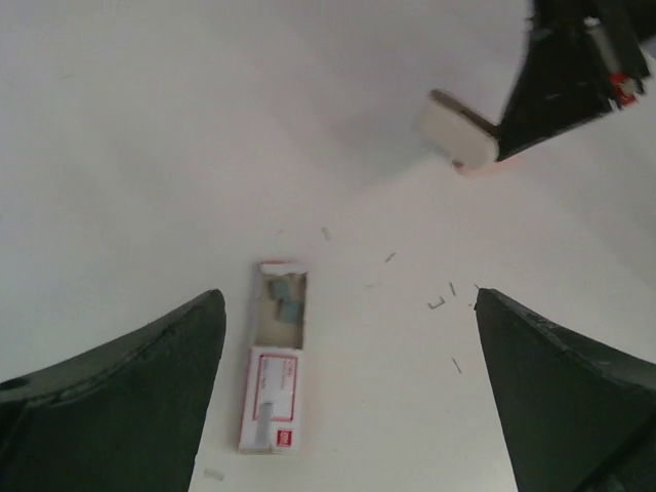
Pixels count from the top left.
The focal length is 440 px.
### How long would a straight line from the tray located at (286, 299) to the spot at pixel (452, 396) be?
14 cm

### is the camera less than 20 cm away from the tabletop located at (105, 144)
(Y/N)
N

### Who is nearer to the camera, the spot at pixel (452, 396) or the spot at pixel (325, 120)?
the spot at pixel (452, 396)

